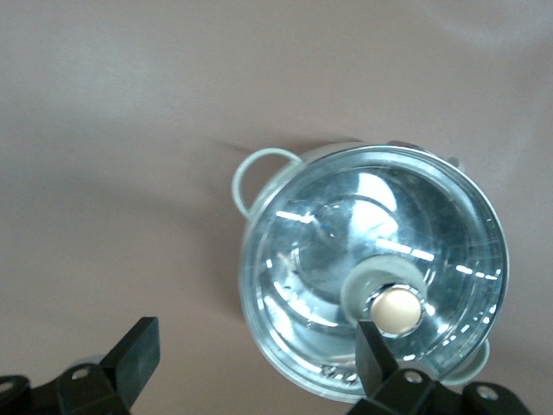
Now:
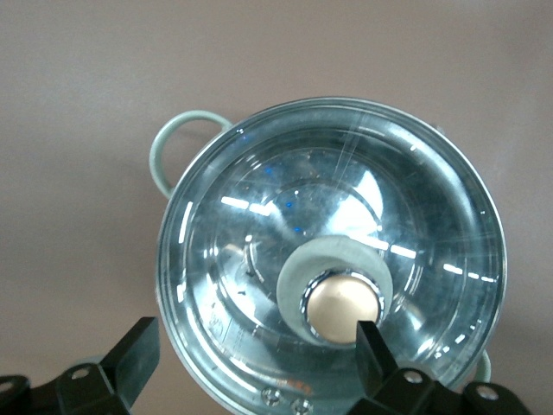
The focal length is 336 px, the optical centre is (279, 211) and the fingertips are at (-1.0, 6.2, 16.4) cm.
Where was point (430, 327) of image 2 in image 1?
[443, 317]
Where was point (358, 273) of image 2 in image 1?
[406, 285]
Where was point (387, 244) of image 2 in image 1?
[409, 248]
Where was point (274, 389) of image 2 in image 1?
[330, 366]
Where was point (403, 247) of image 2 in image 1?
[422, 251]
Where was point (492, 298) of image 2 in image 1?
[494, 294]
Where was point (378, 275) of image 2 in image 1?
[417, 284]
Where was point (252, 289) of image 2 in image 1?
[297, 284]
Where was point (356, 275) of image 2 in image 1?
[405, 287]
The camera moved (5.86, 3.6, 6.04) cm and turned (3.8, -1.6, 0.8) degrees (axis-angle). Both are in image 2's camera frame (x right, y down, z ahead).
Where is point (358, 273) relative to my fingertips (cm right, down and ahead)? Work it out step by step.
Match in image 1: (406, 285)
Lens distortion: small
With the camera's turn undone = (406, 285) rotated by (-3.8, 1.6, -0.8) degrees = (420, 308)
Parallax in x = 420 − 358 = 62 px
Pixels from centre = 420 − 279 = 141 px
Depth = (focal length × move right − pixels from centre × move ahead) ÷ parallax = (336 × 5.86 − 141 × 6.04) ÷ 62 = (1968.96 − 851.64) ÷ 62 = 1117.32 ÷ 62 = 18.0 cm
Right of the camera = (x − centre x) × depth ÷ focal length = (358 − 279) × 18.0 ÷ 336 = 4.2 cm
Down from the camera = (y − centre y) × depth ÷ focal length = (273 − 211) × 18.0 ÷ 336 = 3.3 cm
Offset = (right, down, depth) − fingertips = (4.2, 3.3, 18.0) − (-1.0, 6.2, 16.4) = (5.2, -2.9, 1.6) cm
Between the fingers? no
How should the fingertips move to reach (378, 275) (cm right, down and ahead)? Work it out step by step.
Match in image 1: (417, 284)
Lens distortion: small
With the camera's turn undone = (417, 284) rotated by (-3.8, 1.6, -0.8) degrees = (432, 307)
Parallax in x = 432 − 378 = 54 px
Pixels from centre = 432 − 279 = 153 px
Depth = (focal length × move right − pixels from centre × move ahead) ÷ parallax = (336 × 5.86 − 153 × 6.04) ÷ 54 = (1968.96 − 924.12) ÷ 54 = 1044.84 ÷ 54 = 19.3 cm
Right of the camera = (x − centre x) × depth ÷ focal length = (378 − 279) × 19.3 ÷ 336 = 5.7 cm
Down from the camera = (y − centre y) × depth ÷ focal length = (275 − 211) × 19.3 ÷ 336 = 3.7 cm
Offset = (right, down, depth) − fingertips = (5.7, 3.7, 19.3) − (-1.0, 6.2, 16.4) = (6.7, -2.5, 2.9) cm
Between the fingers? no
